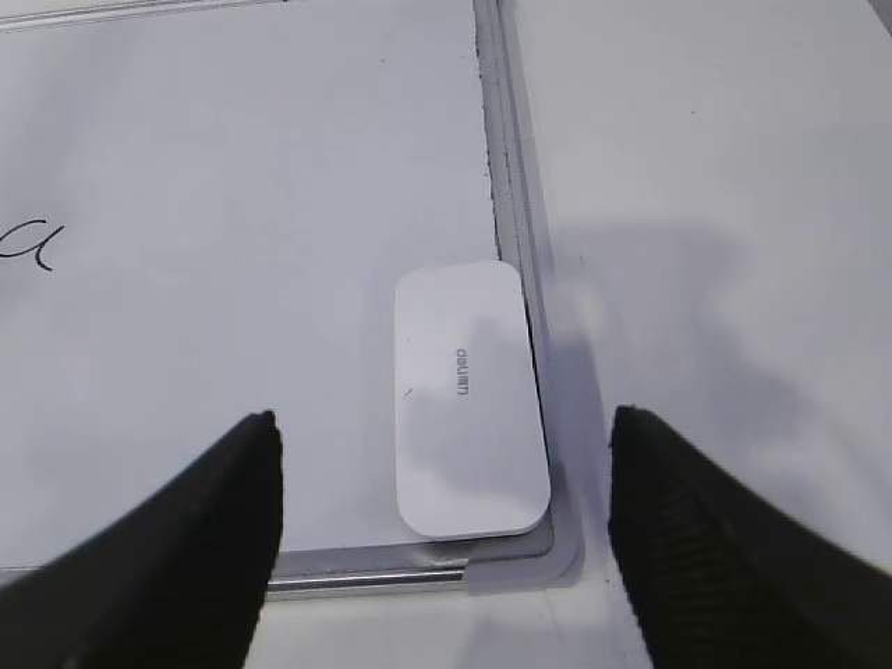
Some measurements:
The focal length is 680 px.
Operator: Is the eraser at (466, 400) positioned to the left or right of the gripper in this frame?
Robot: right
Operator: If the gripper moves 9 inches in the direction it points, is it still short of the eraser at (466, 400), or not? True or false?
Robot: false
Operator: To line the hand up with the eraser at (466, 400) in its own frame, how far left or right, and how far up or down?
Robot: right 0.5 inches / down 3.2 inches
